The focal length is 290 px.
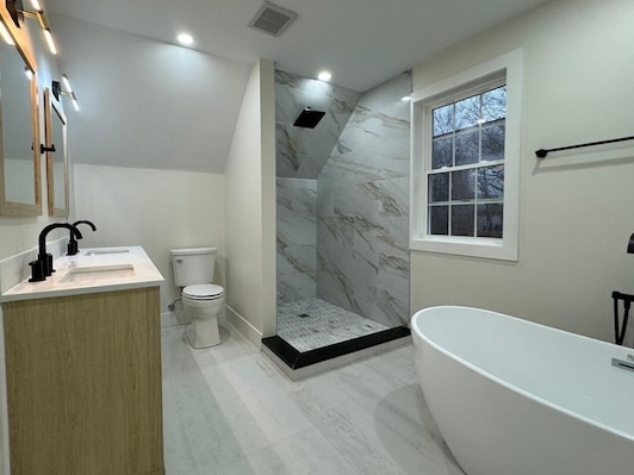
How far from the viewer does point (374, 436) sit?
1.62 metres

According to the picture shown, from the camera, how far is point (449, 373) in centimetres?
134

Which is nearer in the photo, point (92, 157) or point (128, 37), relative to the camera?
point (128, 37)

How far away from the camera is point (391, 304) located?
2.99 meters

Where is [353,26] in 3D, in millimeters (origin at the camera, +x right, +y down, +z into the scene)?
(250, -1502, 2043)

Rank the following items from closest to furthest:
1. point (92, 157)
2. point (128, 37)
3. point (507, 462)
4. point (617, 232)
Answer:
1. point (507, 462)
2. point (617, 232)
3. point (128, 37)
4. point (92, 157)

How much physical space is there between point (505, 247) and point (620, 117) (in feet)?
2.99

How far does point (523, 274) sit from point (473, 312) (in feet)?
1.52

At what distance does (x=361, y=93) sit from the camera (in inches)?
125

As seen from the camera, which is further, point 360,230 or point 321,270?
point 321,270

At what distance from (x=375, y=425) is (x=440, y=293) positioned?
4.12 ft

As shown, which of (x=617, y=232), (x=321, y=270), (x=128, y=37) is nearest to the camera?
(x=617, y=232)

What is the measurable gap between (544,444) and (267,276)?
6.35ft

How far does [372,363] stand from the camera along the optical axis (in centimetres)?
240

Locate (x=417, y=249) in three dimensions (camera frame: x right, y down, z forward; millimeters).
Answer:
(900, 105, 2702)

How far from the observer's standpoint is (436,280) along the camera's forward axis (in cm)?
258

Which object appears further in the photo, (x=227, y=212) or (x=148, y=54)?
(x=227, y=212)

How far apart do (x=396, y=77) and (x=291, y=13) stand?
4.35 feet

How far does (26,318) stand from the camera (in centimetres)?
98

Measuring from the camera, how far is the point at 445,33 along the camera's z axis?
7.13 ft

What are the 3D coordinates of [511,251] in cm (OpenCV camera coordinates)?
(133, 10, 210)

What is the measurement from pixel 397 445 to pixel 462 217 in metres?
1.77

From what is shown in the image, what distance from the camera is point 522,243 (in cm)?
205
